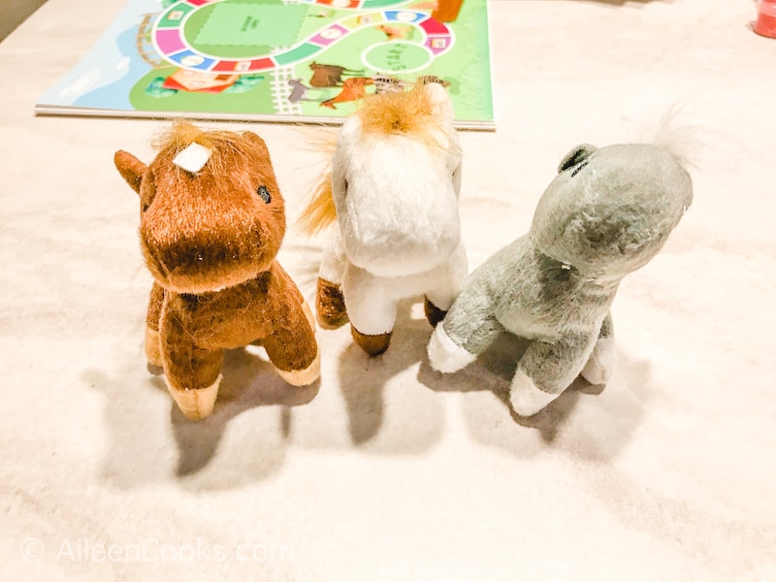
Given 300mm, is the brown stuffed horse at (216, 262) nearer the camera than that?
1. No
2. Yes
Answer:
1. No
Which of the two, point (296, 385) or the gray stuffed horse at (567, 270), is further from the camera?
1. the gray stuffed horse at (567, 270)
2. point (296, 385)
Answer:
2. point (296, 385)
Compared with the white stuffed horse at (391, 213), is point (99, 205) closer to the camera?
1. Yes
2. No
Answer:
2. No
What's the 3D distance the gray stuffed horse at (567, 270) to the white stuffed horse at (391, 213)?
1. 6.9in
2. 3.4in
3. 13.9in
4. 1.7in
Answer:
2. 3.4in
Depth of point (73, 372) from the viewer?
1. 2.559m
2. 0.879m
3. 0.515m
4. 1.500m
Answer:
3. 0.515m
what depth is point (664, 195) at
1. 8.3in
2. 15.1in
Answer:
2. 15.1in
